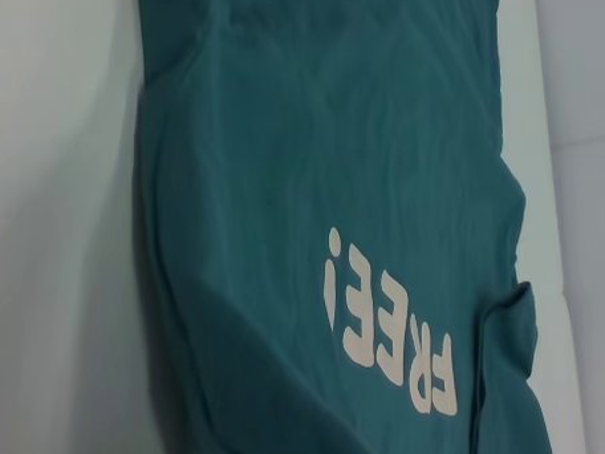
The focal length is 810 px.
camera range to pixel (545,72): 1017 millimeters
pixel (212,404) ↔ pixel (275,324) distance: 64 millimeters
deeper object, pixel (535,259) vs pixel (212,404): Pixel (535,259)
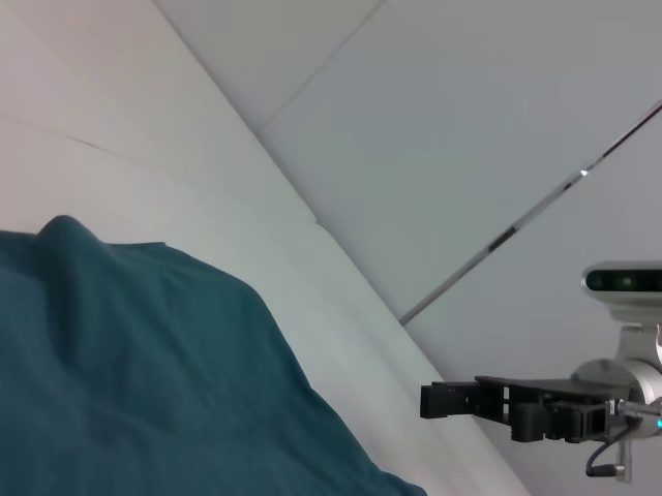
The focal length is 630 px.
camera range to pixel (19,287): 316 millimeters
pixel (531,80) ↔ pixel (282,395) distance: 555 millimeters
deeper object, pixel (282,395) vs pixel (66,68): Pixel (66,68)
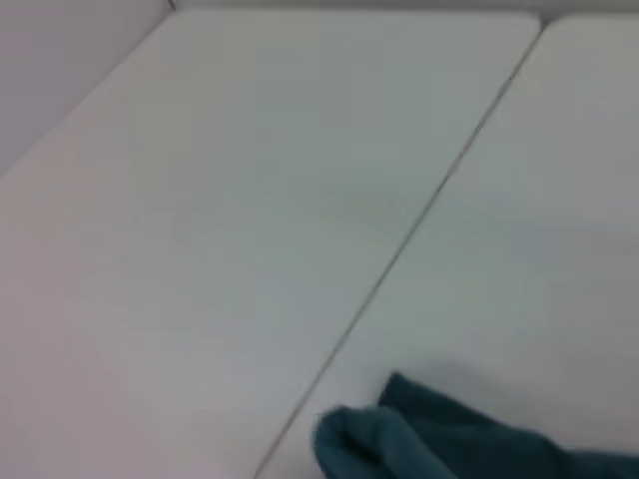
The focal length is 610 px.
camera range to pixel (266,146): 628 millimeters
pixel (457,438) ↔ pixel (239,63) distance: 553 millimeters
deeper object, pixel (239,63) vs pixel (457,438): Pixel (239,63)
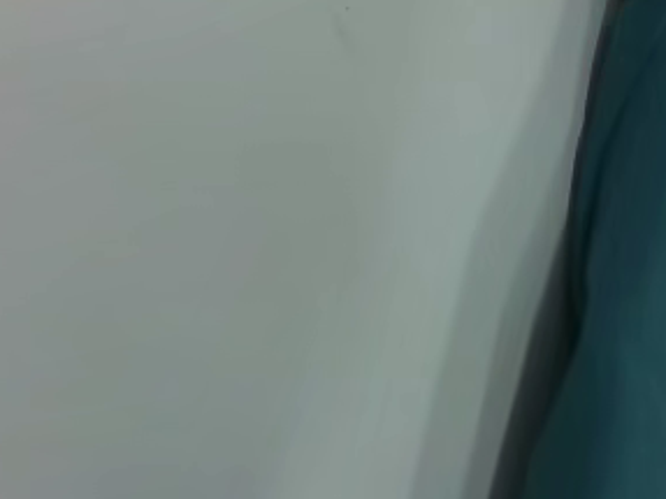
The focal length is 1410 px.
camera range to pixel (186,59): 172 millimeters
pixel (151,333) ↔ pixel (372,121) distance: 55 millimeters
